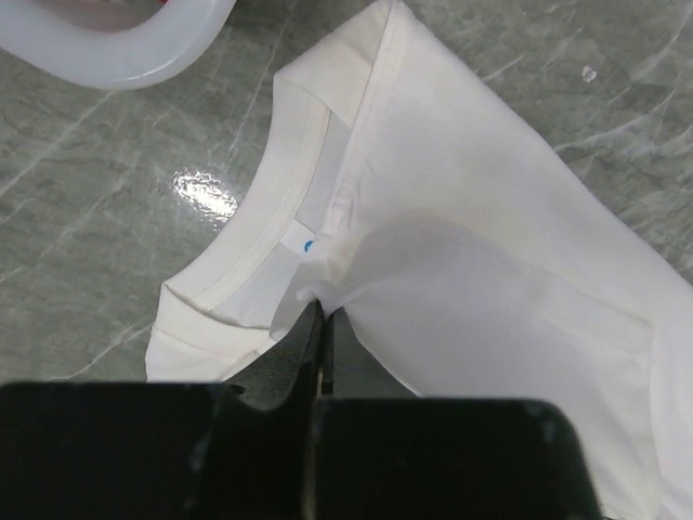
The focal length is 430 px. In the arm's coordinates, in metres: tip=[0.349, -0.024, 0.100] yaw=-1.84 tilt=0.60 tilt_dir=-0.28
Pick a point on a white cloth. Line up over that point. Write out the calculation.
White cloth: pixel (478, 270)
Where the gripper would land: (333, 250)
Gap right in the picture: about 0.077 m
Gap up in the picture: about -0.008 m
Picture right, in the arm's axes = (cos(yaw), sin(yaw)) = (cos(-1.84), sin(-1.84)) = (-0.266, -0.964)
Picture up, in the arm's axes = (-sin(yaw), cos(yaw)) = (0.964, -0.266)
Move = gap right * picture right + gap up * picture up = 0.077 * (-0.266, -0.964) + (-0.008) * (0.964, -0.266) = (-0.028, -0.072) m
Target = tip + move = (0.349, -0.024) + (-0.028, -0.072) = (0.321, -0.096) m
Length of the move = sqrt((-0.028)^2 + (-0.072)^2) = 0.077 m
Lined up before moving (within 0.02 m)? 0.077 >= 0.02, so no
